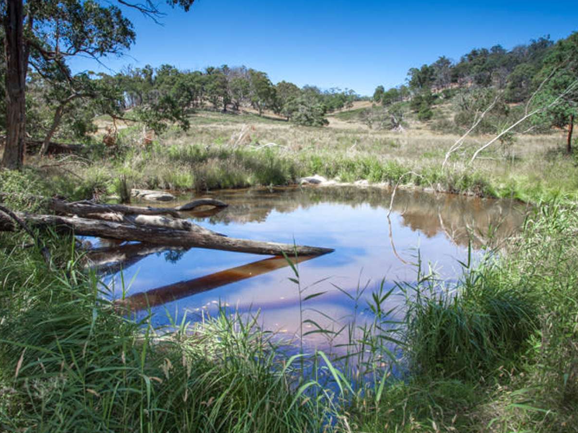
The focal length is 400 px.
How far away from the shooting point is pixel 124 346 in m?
2.00

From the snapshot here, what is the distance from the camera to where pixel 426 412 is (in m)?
2.50

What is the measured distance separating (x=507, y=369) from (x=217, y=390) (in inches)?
86.9

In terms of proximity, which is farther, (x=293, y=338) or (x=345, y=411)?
(x=293, y=338)

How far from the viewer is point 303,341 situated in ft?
12.8

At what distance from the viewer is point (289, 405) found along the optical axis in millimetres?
2423

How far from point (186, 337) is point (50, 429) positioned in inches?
49.6

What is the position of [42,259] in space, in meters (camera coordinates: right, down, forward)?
(-2.68, 0.46, 4.20)

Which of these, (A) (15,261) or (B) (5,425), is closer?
(B) (5,425)

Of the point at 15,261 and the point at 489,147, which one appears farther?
the point at 489,147

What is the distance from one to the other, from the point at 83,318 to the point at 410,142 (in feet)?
103

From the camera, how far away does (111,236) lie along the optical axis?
234 inches

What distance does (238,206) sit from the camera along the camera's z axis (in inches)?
462

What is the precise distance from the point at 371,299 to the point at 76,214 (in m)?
5.08

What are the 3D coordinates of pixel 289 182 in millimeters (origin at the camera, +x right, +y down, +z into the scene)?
(-20, -1413, 16728)

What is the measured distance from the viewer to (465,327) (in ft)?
10.6

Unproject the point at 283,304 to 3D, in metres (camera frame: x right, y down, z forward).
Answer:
(-0.08, 1.10, 4.92)

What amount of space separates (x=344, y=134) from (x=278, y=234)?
29.0 metres

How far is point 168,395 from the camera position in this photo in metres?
2.28

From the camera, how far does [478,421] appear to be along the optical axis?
2.40 meters

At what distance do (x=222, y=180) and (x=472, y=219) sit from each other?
28.7 feet

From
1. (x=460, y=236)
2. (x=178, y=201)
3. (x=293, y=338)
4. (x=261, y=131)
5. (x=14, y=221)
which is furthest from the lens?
(x=261, y=131)

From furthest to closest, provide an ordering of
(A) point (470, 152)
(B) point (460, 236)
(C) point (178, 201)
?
(A) point (470, 152), (C) point (178, 201), (B) point (460, 236)
